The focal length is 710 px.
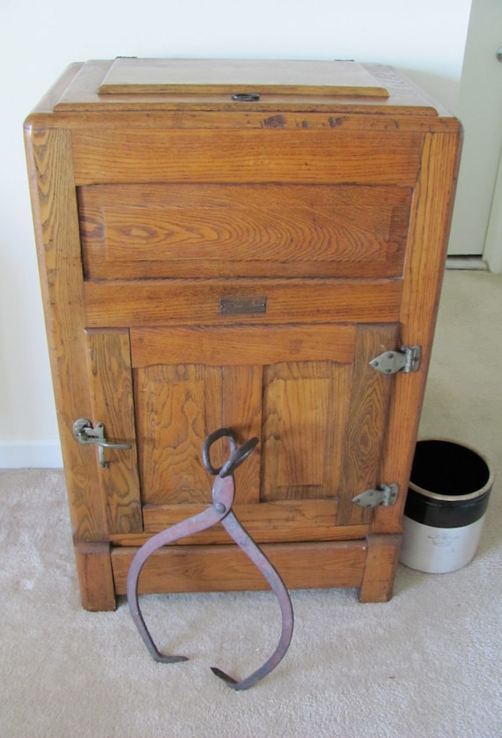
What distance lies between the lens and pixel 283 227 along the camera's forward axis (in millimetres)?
1095

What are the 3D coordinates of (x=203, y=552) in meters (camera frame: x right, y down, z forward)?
(-0.09, 0.35, 1.36)

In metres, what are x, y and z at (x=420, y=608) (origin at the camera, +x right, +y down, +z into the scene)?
(0.34, 0.48, 1.44)

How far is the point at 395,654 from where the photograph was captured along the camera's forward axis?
1.34 meters

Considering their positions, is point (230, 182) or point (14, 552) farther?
point (14, 552)

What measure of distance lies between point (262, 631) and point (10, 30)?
4.14ft

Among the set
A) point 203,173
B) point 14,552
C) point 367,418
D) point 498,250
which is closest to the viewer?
point 203,173

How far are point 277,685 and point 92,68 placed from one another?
1.16 metres

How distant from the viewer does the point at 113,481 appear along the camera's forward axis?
1270mm

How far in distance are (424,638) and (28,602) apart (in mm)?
786

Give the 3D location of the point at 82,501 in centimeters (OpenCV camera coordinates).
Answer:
(-31, 24, 130)

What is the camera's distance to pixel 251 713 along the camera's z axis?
1224mm

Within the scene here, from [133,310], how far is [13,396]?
2.38 feet

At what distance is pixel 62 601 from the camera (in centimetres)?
144

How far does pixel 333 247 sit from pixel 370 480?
1.48 feet

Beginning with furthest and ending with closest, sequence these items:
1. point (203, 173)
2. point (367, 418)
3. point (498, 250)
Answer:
1. point (498, 250)
2. point (367, 418)
3. point (203, 173)

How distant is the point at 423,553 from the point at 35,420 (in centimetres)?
97

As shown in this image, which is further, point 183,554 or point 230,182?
point 183,554

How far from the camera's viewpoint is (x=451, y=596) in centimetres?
147

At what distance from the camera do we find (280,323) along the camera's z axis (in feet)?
3.84

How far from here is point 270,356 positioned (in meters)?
1.19

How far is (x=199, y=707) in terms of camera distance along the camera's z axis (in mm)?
1232

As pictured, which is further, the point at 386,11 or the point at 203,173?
the point at 386,11
